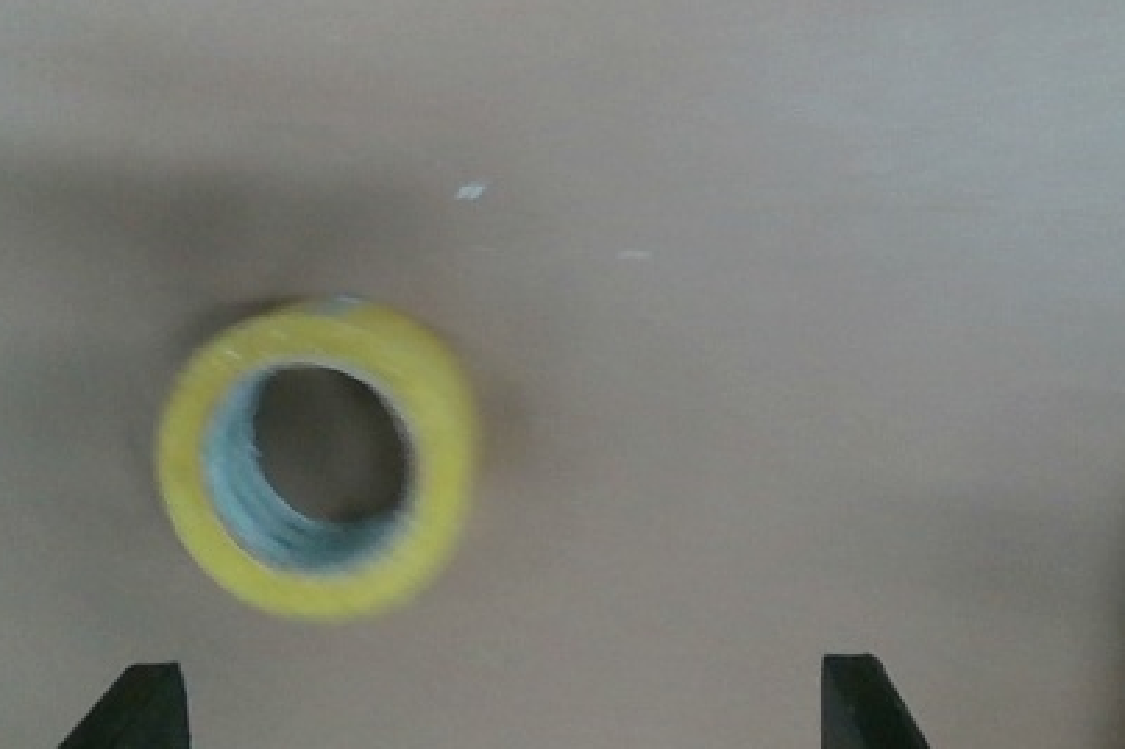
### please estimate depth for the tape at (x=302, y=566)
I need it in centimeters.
Seen from the camera, the tape at (x=302, y=566) lies at a depth of 38.9cm.

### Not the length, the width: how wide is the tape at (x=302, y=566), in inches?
Width-wise, the tape at (x=302, y=566) comes in at 4.4in.

